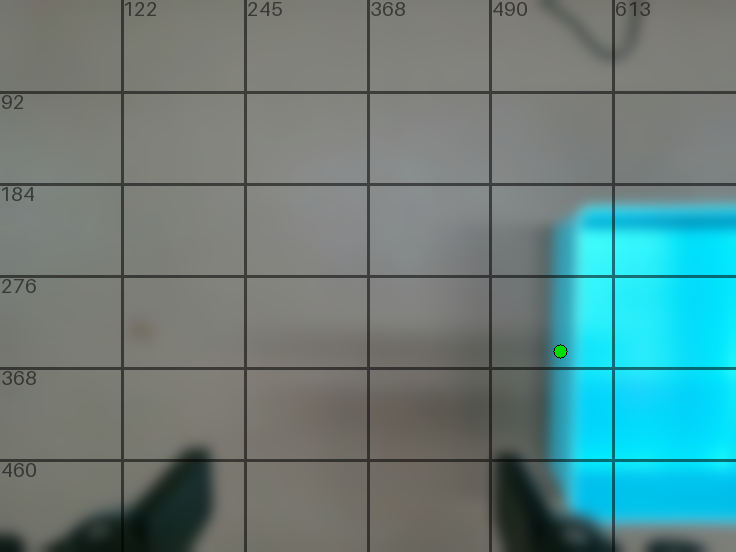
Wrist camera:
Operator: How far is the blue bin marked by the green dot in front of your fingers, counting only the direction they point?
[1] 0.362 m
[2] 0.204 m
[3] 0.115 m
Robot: 1
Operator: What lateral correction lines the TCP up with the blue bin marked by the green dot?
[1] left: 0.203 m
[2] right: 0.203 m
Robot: 2
